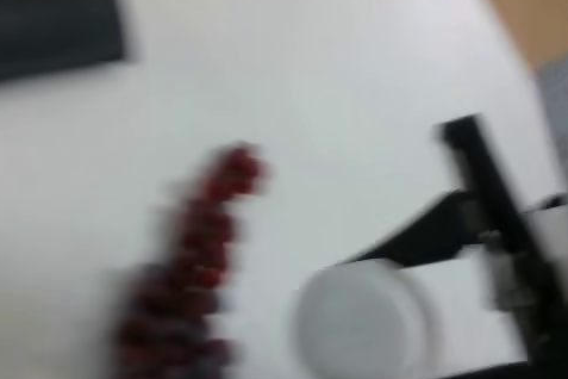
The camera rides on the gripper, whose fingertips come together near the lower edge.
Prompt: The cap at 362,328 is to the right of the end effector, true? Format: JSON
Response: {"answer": true}

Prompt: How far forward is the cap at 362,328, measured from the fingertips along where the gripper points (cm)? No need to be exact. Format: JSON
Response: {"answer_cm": 10}

